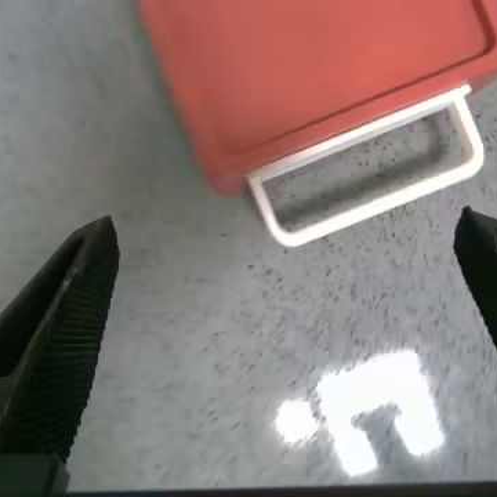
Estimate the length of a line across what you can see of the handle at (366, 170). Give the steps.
Real size ≈ 14.6 cm
Edge pixels: (261, 213), (475, 127)
Apparent size = √((475 − 261)² + (213 − 127)²) = 231 px
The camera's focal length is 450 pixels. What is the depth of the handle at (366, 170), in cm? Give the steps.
Distance from the camera = focal length × real size ÷ apparent size = 450 × 14.6 ÷ 231 = 28.4 cm
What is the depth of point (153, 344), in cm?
33.2
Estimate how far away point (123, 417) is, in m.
0.332
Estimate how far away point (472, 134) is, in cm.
28.0
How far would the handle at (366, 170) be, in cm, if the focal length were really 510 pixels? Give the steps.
Distance from the camera = focal length × real size ÷ apparent size = 510 × 14.6 ÷ 231 = 32.2 cm
